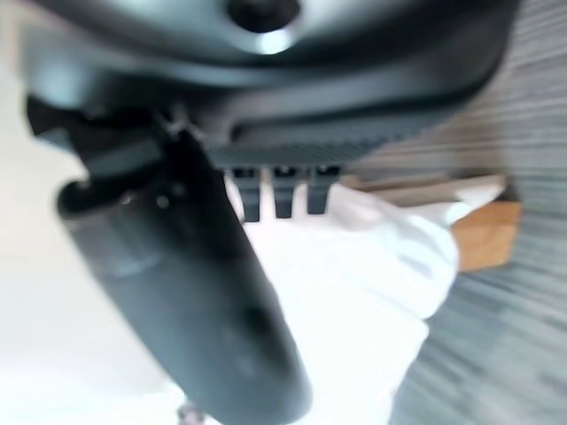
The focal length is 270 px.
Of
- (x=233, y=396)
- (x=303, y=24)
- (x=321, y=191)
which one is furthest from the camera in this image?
(x=321, y=191)

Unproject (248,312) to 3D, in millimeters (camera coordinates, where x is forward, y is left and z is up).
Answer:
(80, 10, -27)

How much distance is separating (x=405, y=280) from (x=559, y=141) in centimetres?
48.0

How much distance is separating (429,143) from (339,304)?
65.3 cm

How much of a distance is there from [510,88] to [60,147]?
0.83 m

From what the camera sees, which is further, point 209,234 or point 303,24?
point 209,234

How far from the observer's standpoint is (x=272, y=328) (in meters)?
0.09

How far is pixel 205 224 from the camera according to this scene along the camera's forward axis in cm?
7.1

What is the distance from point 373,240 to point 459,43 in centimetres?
33.3

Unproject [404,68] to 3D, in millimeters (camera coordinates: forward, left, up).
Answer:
(50, -23, 29)

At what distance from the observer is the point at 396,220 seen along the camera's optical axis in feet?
1.27

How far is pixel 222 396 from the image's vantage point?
89 mm

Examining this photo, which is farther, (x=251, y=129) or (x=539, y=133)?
(x=539, y=133)

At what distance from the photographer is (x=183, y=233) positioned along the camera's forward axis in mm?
67

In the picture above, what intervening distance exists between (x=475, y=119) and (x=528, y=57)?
15.2 centimetres

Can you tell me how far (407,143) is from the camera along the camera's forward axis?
2.862 ft

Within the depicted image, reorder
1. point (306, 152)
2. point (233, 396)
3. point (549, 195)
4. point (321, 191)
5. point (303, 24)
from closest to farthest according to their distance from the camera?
point (303, 24) < point (306, 152) < point (233, 396) < point (321, 191) < point (549, 195)

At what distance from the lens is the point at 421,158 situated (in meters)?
0.83

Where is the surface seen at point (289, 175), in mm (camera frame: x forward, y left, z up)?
(112, -3, 19)

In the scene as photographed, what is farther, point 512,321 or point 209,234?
point 512,321

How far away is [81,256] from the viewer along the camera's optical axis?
6.3cm

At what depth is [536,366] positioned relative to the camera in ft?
1.92

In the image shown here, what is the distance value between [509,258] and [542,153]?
0.784 ft
